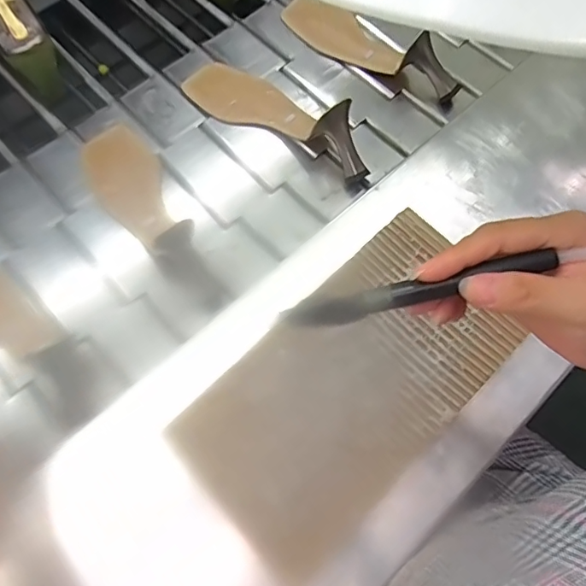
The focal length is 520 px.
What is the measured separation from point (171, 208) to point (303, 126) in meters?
0.18

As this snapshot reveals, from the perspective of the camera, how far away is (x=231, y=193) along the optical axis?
57.6 centimetres

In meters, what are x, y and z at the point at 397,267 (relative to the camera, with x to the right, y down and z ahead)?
(0.096, -0.023, 0.474)

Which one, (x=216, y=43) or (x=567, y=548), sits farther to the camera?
(x=216, y=43)

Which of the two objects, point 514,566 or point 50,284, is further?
point 50,284

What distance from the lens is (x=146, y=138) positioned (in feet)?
1.97

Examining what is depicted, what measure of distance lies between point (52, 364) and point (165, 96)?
33.9 centimetres

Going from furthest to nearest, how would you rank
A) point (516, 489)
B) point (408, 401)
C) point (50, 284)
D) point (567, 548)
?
point (50, 284) → point (516, 489) → point (408, 401) → point (567, 548)

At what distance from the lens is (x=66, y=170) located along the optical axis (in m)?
0.58

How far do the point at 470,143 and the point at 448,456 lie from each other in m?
0.32

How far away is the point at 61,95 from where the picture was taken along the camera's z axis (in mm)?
650

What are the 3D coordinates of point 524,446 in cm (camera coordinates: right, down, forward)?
(23.7, 15.7, 52.8)

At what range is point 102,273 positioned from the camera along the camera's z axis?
0.54 meters

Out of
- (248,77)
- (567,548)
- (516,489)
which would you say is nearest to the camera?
(567,548)

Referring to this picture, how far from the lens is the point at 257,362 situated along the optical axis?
17.22 inches

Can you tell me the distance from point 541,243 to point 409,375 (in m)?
0.21

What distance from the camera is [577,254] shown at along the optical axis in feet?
0.83

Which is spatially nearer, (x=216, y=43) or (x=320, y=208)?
(x=320, y=208)

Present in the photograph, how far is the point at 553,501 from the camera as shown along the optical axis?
273 mm

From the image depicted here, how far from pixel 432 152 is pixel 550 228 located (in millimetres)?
299

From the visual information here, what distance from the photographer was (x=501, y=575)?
9.44 inches

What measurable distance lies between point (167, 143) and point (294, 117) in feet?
0.49

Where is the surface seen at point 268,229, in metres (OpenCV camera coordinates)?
(-0.026, -0.069, 0.560)
